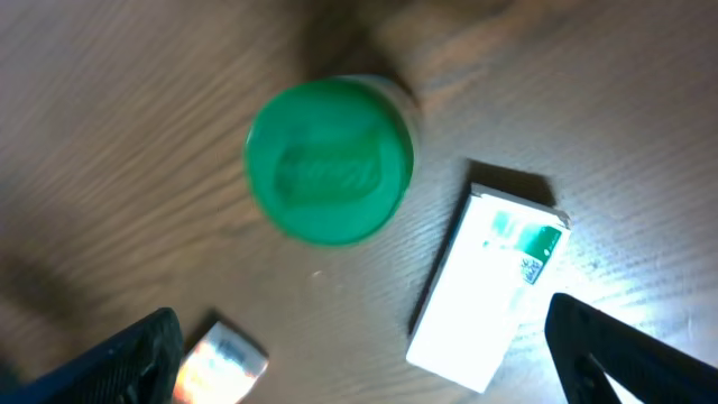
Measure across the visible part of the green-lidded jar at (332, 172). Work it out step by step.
Real span ~ 6.6 cm
Endpoints: (332, 76), (332, 246)
Span in pixels = 246 - 76 = 170 px
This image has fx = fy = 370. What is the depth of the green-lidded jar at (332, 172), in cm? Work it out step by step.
Depth = focal length * real span / span in pixels = 370 * 6.6 / 170 = 14.4 cm
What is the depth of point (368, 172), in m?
0.135
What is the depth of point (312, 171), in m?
0.137
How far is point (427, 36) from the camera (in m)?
0.192
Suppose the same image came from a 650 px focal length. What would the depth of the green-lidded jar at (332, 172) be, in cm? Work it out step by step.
Depth = focal length * real span / span in pixels = 650 * 6.6 / 170 = 25.2 cm
